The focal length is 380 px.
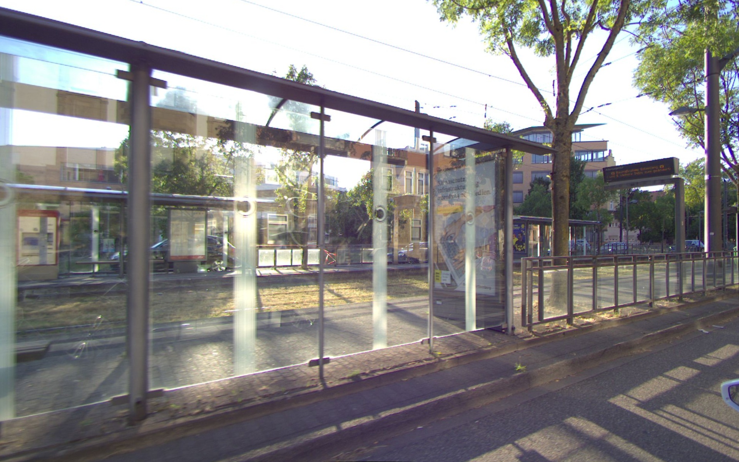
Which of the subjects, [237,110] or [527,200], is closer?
[237,110]

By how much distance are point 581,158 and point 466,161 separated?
218 ft

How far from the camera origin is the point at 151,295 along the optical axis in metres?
9.31

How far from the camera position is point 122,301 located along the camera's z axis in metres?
8.47

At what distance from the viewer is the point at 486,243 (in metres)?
5.02

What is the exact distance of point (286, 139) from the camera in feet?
15.6

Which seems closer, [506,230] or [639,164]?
[506,230]

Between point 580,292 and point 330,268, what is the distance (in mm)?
8335

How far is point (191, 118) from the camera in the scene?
4.07 m

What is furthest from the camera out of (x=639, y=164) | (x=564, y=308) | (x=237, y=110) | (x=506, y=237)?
(x=639, y=164)

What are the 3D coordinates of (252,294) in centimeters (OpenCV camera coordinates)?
(-308, 149, 973)

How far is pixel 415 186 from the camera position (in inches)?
780

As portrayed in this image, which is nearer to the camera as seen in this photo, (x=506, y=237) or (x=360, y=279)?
(x=506, y=237)

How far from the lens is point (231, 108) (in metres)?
2.98

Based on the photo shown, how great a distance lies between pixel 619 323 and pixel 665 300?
2494 mm

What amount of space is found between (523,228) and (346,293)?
1667cm

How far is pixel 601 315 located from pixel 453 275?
2625mm

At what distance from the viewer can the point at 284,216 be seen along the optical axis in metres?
43.4

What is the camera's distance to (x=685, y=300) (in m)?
7.78

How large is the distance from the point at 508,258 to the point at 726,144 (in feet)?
48.2

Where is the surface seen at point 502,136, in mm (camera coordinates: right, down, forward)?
(1558, -1112, 4528)

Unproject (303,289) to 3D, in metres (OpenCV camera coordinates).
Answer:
(-1.93, 1.49, 10.53)

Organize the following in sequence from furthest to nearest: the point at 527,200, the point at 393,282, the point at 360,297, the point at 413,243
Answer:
the point at 527,200
the point at 413,243
the point at 393,282
the point at 360,297
